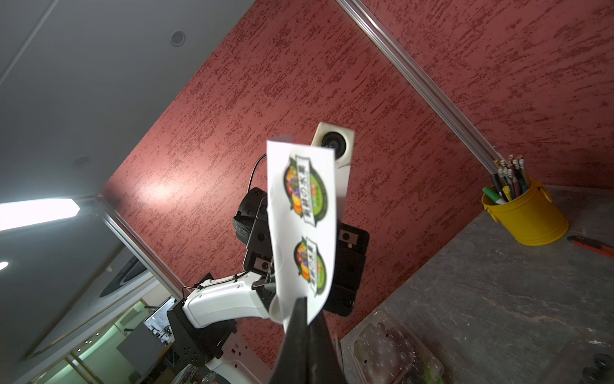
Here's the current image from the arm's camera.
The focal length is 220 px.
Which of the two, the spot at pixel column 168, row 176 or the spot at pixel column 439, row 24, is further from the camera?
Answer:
spot at pixel column 168, row 176
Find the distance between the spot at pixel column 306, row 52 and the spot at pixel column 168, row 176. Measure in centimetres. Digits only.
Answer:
60.6
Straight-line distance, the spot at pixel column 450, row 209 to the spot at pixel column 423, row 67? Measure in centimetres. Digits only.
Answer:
41.7
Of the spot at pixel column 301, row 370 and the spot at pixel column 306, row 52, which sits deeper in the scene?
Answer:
spot at pixel column 306, row 52
